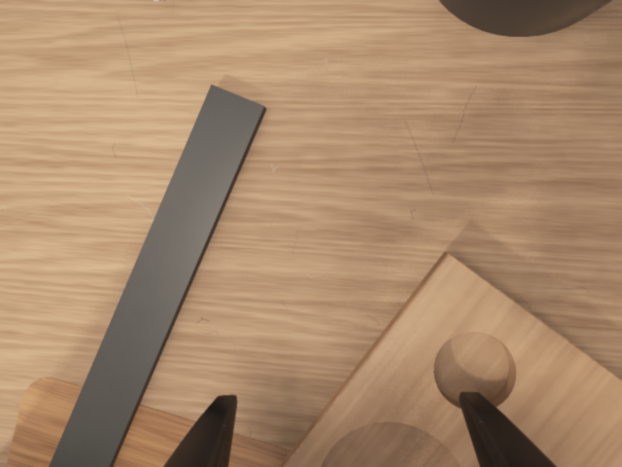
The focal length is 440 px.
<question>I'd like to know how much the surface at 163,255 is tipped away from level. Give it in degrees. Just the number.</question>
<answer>0</answer>
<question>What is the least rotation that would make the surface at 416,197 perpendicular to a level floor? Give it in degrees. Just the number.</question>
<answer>90</answer>
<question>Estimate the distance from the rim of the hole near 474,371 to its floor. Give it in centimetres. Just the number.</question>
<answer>0.7</answer>
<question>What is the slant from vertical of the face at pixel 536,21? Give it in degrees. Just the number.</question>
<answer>9</answer>
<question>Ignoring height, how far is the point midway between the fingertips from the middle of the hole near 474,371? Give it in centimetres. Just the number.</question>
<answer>3.8</answer>
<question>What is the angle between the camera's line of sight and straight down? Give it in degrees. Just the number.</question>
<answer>7</answer>
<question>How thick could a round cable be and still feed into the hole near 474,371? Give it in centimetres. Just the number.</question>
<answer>2.5</answer>
